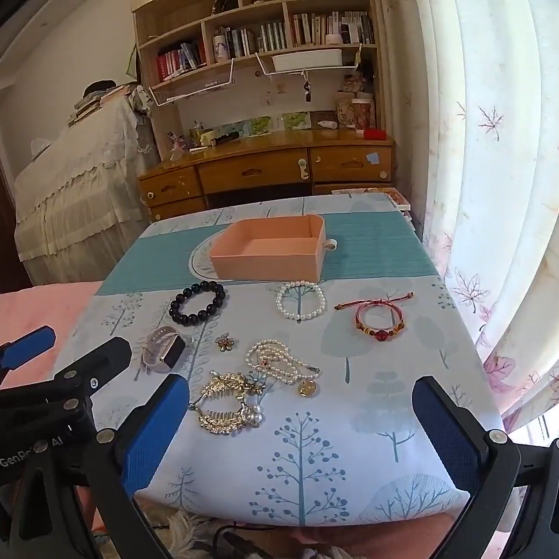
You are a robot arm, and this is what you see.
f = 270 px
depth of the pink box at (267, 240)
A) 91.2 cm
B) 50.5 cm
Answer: B
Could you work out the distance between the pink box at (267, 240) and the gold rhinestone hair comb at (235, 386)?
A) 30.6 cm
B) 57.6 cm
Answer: A
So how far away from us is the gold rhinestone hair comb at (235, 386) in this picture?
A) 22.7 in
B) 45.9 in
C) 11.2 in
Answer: C
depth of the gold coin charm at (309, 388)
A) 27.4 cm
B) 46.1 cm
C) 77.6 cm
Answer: A
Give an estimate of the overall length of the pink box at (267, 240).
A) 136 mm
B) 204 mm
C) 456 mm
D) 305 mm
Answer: B
